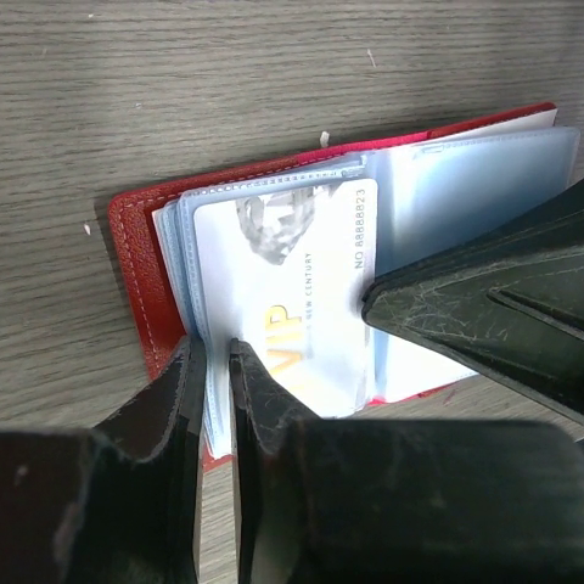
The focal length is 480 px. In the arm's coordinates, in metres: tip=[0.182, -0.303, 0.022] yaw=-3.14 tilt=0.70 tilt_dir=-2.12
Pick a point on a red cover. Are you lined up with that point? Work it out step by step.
Red cover: pixel (159, 327)
Spot straight below the gripper: (202, 340)
Offset right in the image ≈ -0.016 m
Offset up in the image ≈ 0.008 m
Image right, in the arm's axes = (cos(yaw), sin(yaw)) = (cos(-3.14), sin(-3.14)) = (-1.000, -0.002)
Image up, in the arm's axes = (-sin(yaw), cos(yaw)) = (0.002, -1.000)
Move = offset right · image right + offset up · image up = -0.016 · (-1.000, -0.002) + 0.008 · (0.002, -1.000) = (0.016, -0.008) m
New position = tip + move = (0.182, -0.303) + (0.016, -0.008) = (0.198, -0.311) m
Distance to move = √(0.016² + (-0.008)²) = 0.018 m
Lined up (within 0.02 m)? 0.018 < 0.02, so yes
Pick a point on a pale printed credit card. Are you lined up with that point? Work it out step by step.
Pale printed credit card: pixel (287, 256)
Spot straight below the gripper: (202, 340)
Offset right in the image ≈ 0.021 m
Offset up in the image ≈ 0.030 m
Image right, in the arm's axes = (cos(yaw), sin(yaw)) = (cos(-3.14), sin(-3.14)) = (-1.000, -0.002)
Image up, in the arm's axes = (-sin(yaw), cos(yaw)) = (0.002, -1.000)
Move = offset right · image right + offset up · image up = 0.021 · (-1.000, -0.002) + 0.030 · (0.002, -1.000) = (-0.021, -0.030) m
New position = tip + move = (0.182, -0.303) + (-0.021, -0.030) = (0.161, -0.333) m
Distance to move = √((-0.021)² + (-0.030)²) = 0.037 m
Lined up (within 0.02 m)? 0.037 ≥ 0.02, so no
